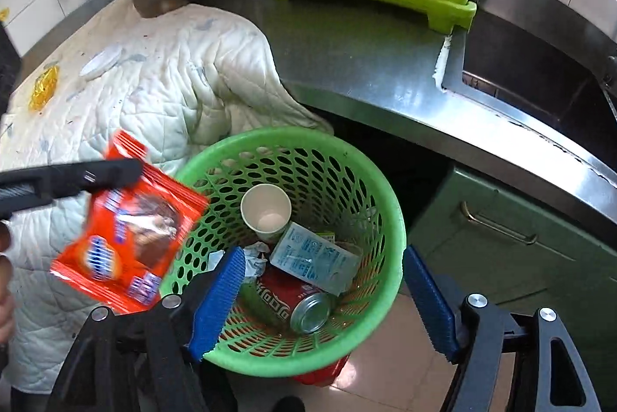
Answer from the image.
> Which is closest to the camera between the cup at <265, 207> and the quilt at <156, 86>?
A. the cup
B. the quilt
B.
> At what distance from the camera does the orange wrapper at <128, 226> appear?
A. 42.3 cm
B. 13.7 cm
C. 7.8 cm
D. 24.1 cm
B.
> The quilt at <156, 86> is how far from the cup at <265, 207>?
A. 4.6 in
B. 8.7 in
B.
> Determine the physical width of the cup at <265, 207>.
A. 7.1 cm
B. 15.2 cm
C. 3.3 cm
A.
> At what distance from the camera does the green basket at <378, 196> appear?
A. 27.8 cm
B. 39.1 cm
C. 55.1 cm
A.
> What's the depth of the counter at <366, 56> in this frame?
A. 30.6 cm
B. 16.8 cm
A.
